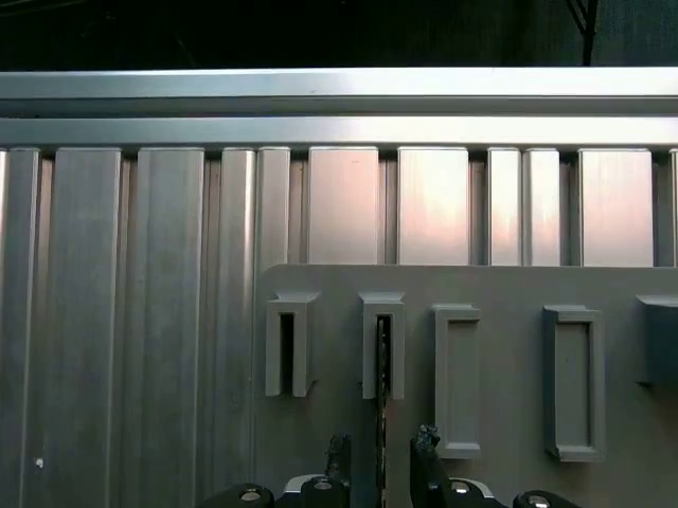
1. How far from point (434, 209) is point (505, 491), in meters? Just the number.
0.123
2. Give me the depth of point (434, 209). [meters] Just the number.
0.184
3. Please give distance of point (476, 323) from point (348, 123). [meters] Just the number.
0.102
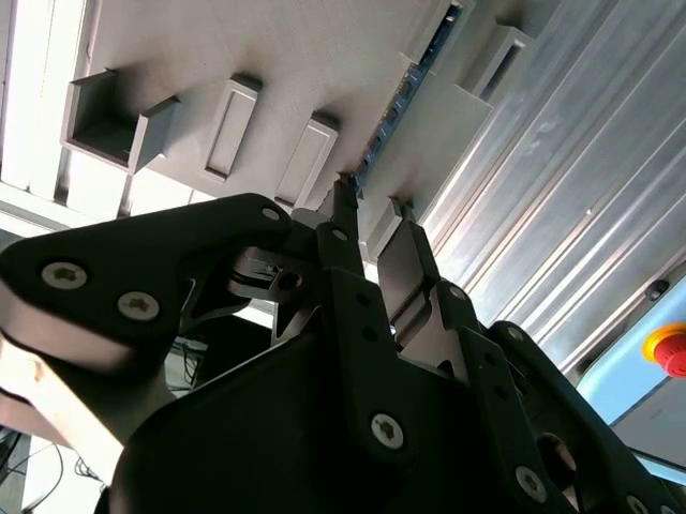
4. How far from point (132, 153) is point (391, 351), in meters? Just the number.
0.187
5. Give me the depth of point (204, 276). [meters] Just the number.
0.096
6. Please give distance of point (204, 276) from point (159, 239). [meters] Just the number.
0.014
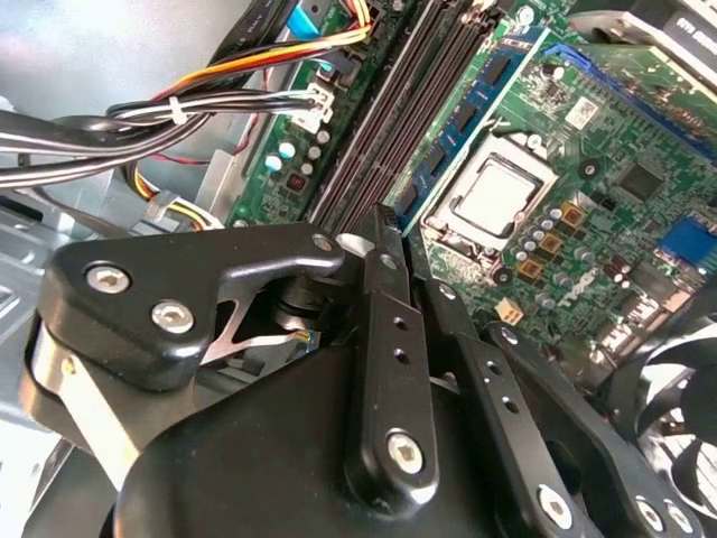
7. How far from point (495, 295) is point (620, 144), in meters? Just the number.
0.105
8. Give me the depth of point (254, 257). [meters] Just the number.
0.098
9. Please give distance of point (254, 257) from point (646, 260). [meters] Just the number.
0.253
